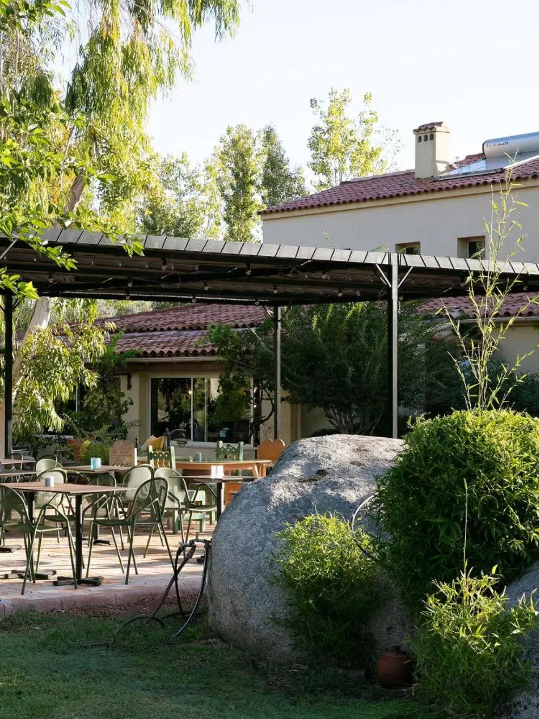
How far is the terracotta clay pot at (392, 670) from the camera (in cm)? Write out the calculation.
Edges: (394, 646), (394, 688)
True size ≈ 22.6 cm
Size in the image = 688 - 646 = 42 px
Focal length ≈ 1150 px
Distance from the camera = focal length * true size / size in the image = 1150 * 22.6 / 42 = 618.8 cm
